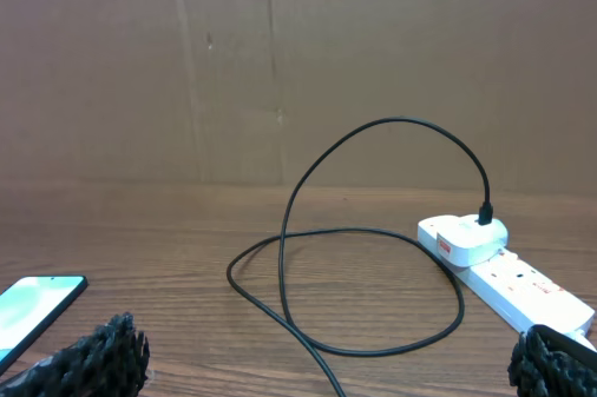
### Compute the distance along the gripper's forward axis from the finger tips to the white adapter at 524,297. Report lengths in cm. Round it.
Roughly 21 centimeters

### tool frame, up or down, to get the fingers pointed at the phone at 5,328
Down

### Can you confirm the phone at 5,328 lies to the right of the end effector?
No

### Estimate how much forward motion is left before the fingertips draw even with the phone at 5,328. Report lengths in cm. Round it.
Roughly 19 centimeters

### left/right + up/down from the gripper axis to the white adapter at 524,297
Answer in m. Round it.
Right 0.17 meters, then down 0.15 meters

